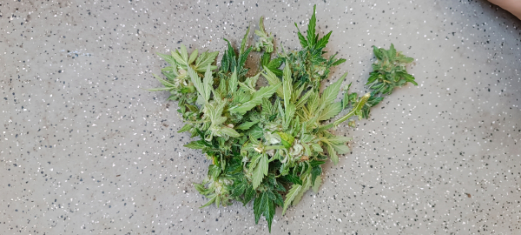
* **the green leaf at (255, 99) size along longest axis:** 7 cm
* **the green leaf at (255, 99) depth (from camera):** 42 cm
